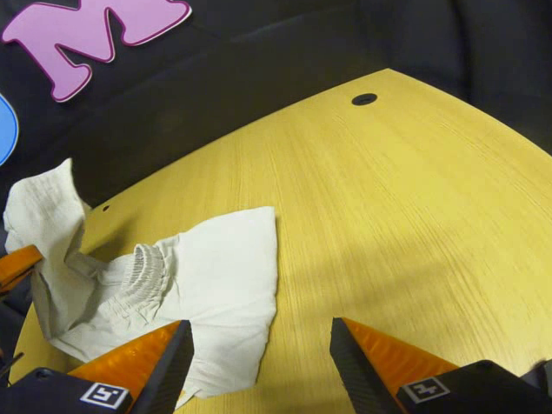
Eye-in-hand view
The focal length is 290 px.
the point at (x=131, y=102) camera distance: 53.5 centimetres
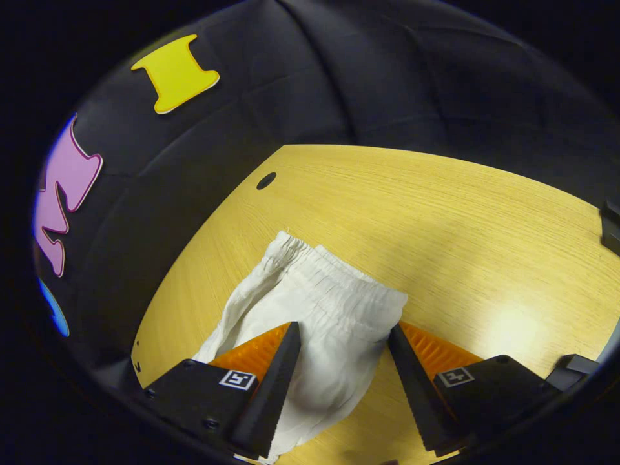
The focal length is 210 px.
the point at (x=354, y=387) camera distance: 10.5 centimetres
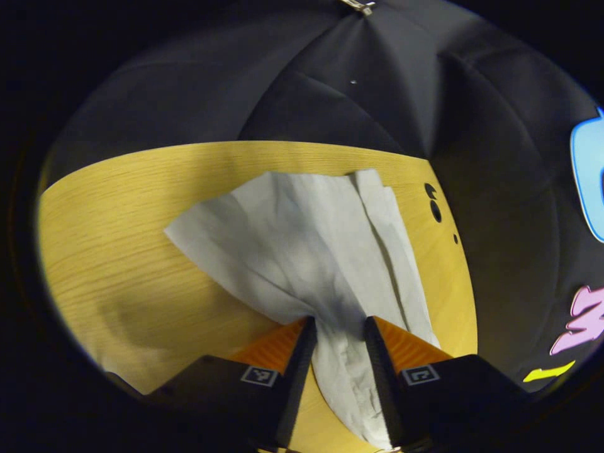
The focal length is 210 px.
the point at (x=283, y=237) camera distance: 13.8 centimetres
